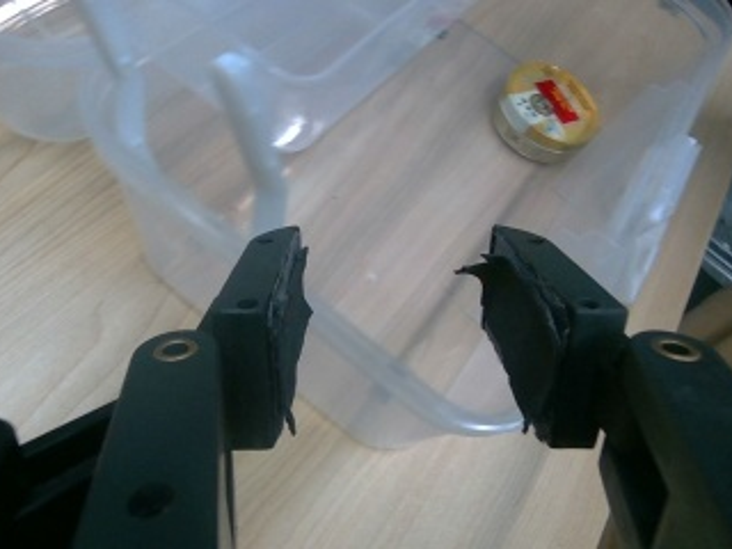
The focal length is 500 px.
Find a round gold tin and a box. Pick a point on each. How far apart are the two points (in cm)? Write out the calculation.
Round gold tin: at (545, 110), depth ≈ 32.2 cm
Box: at (396, 188), depth ≈ 29.9 cm
Offset across the image ≈ 11.3 cm
Depth offset = 32.2 - 29.9 = 2.3 cm
Distance = √(offset across the image² + depth offset²) = √(11.3² + 2.3²) = 11.5 cm
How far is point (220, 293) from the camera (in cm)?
8.4
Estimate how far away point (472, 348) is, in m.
0.27
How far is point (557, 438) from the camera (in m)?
0.09
